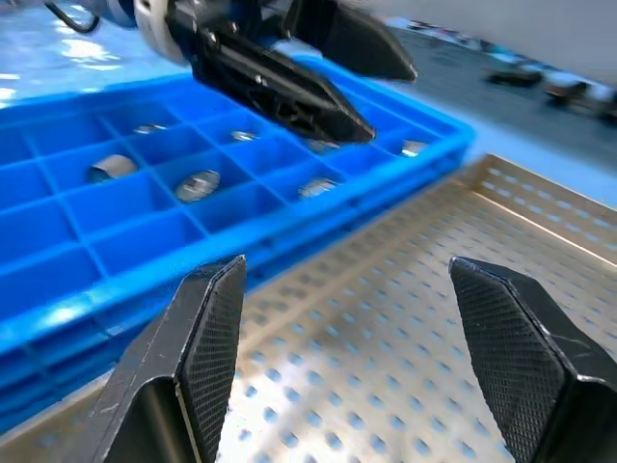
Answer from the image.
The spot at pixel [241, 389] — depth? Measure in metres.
Its depth is about 0.193 metres.
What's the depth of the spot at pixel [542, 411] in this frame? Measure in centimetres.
Depth: 6.4 centimetres.
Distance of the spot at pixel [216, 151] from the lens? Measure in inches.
Depth: 11.5 inches.
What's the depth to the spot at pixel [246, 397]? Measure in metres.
It's 0.190 metres away.
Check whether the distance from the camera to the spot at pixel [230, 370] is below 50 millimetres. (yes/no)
no
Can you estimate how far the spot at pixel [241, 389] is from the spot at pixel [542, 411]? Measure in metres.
Roughly 0.155 metres in a straight line.
